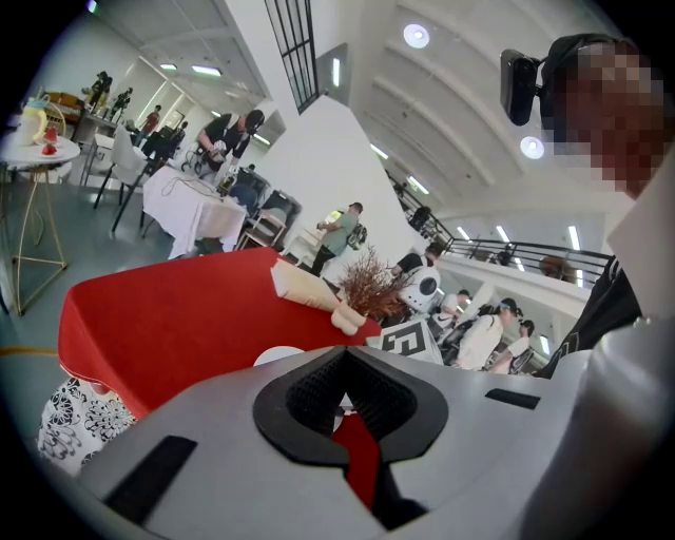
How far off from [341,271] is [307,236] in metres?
1.062

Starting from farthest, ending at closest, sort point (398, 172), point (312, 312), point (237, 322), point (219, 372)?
1. point (398, 172)
2. point (312, 312)
3. point (237, 322)
4. point (219, 372)

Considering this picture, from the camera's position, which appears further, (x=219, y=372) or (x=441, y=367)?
(x=219, y=372)

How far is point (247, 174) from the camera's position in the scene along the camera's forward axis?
2294 mm

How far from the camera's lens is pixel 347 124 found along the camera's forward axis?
9.376ft

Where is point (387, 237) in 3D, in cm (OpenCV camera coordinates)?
(104.4, -70.8, 343.5)

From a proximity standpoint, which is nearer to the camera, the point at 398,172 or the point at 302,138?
the point at 302,138

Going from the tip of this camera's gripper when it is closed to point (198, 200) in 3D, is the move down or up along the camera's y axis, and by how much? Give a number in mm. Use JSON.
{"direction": "up", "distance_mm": 506}

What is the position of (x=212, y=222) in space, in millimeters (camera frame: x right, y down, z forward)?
(-981, -366, 1006)

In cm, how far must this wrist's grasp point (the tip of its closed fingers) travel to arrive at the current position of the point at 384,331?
10.9

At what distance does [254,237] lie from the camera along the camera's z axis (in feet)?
5.719

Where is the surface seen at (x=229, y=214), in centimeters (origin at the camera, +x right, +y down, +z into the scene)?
(-94.2, -46.7, 115.7)

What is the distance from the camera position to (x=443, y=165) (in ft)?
16.105

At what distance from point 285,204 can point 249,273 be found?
2.448 m

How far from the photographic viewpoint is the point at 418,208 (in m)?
4.997

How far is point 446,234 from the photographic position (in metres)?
5.211

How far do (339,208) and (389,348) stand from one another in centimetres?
335.4

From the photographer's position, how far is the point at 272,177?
2.991 meters

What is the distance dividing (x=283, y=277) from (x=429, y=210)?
583.8cm

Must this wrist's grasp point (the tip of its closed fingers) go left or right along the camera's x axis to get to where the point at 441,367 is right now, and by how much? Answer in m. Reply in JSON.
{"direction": "right", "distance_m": 0.045}

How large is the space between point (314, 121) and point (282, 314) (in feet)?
13.880

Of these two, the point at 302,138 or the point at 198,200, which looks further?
the point at 302,138

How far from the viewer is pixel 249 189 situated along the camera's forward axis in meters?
2.073

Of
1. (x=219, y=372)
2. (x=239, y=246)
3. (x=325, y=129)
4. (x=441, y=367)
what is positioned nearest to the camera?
(x=441, y=367)

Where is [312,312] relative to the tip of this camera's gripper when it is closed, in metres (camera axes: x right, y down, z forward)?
(-0.088, 0.070, 0.334)

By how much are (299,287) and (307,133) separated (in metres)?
3.938

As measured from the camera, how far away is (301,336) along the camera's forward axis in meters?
0.323
